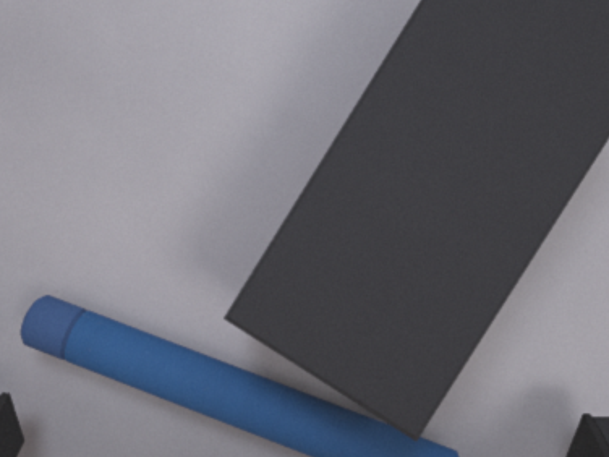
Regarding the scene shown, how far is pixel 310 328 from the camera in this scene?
0.091 meters

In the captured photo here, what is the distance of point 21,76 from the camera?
5.05 inches

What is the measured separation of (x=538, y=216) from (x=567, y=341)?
0.147ft

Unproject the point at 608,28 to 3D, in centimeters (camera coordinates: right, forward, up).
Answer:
(4.5, 9.3, 2.9)

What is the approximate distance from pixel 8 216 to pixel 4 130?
0.019 m

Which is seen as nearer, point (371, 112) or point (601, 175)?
point (371, 112)

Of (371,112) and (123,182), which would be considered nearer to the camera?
(371,112)

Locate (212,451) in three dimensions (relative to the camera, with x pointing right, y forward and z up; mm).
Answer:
(-19, 124, -47)

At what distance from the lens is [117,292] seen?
12.6 cm

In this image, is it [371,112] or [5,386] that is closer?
[371,112]

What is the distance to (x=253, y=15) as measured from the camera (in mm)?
128

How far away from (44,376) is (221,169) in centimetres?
5.8

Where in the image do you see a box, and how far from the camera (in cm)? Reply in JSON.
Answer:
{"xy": [449, 175], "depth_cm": 9.2}

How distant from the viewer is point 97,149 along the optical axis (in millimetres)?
127

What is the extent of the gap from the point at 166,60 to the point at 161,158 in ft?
0.068

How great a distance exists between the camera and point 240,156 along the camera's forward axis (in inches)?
4.99

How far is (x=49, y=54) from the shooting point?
0.128 meters

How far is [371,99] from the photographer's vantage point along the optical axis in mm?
93

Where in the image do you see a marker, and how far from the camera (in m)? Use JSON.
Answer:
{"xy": [256, 404], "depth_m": 0.113}
